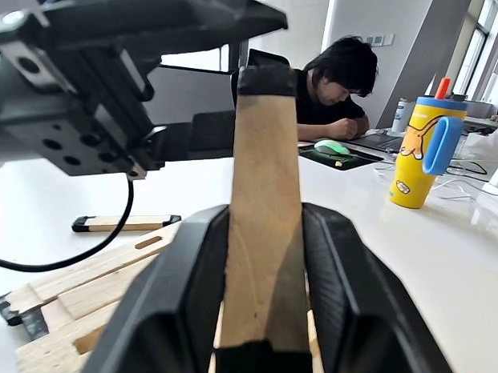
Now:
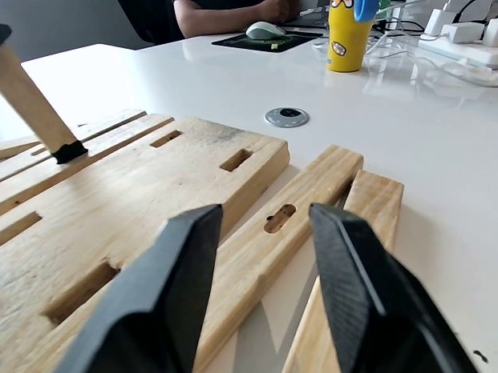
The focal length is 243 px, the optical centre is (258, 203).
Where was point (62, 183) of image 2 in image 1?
hidden
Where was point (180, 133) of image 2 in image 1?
hidden
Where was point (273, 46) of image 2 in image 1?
[337, 163]
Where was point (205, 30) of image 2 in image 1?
hidden
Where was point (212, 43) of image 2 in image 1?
hidden
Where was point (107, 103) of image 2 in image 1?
[192, 192]
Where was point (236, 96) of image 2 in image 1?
hidden
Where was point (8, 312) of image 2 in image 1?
out of view
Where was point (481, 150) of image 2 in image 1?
out of view
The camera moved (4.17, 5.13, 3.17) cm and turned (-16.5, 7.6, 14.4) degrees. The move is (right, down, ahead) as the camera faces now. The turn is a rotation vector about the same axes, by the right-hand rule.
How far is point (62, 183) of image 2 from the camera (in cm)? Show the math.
In image 1: hidden, so can't triangulate
Estimated depth ~ 19.2 cm
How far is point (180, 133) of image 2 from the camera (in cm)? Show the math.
In image 1: hidden, so can't triangulate
Estimated depth ~ 25.2 cm
